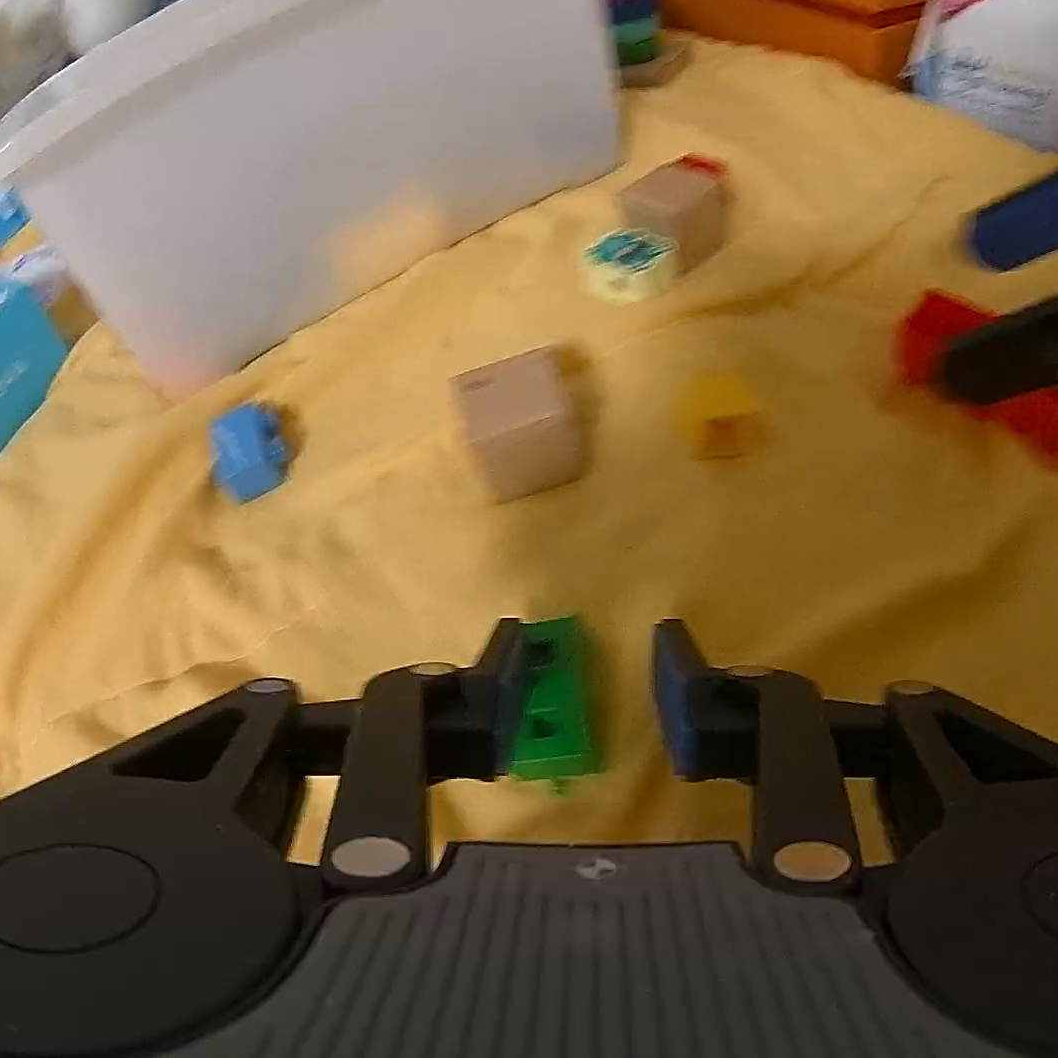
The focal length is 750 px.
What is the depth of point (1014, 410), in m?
0.193
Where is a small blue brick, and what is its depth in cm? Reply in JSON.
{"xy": [248, 446], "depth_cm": 24.0}
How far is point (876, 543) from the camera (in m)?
0.184
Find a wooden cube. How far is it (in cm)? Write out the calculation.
Location: (526, 437)
Edges: (500, 361), (543, 489)
Size in pixels = sqrt((543 - 500)^2 + (489 - 361)^2) = 135 px
True size ≈ 3.9 cm
Depth = focal length * true size / size in pixels = 750 * 3.9 / 135 = 21.7 cm
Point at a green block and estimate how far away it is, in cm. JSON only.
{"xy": [553, 744], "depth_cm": 15.6}
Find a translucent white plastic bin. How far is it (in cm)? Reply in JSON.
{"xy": [398, 80], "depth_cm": 25.0}
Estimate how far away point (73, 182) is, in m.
0.200
